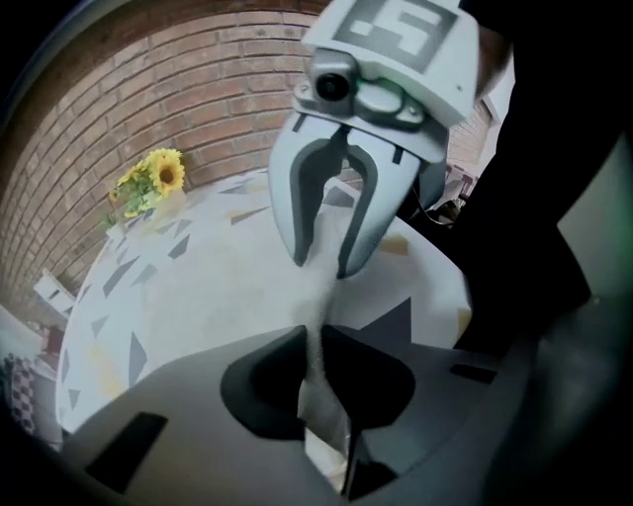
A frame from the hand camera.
- If you measured straight from the spot at pixel [443, 317] to the spot at pixel [280, 265] with a ruler, what would you get? In centimetres, please.
= 19.8
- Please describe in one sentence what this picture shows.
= Two grippers hold a thin, whitish piece of material between them near a table with a patterned covering, with yellow flowers and a brick wall in the background.
- the depth at the spot at [226, 282]? In centimetres, please.
= 16.4
- Depth estimate for the spot at pixel [397, 157], please. In centimetres, please.
= 7.7
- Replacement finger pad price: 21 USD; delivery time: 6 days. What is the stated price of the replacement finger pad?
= 21 USD
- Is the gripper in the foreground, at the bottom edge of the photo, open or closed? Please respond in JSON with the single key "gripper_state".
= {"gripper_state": "closed"}
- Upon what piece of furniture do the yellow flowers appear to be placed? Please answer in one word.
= Table
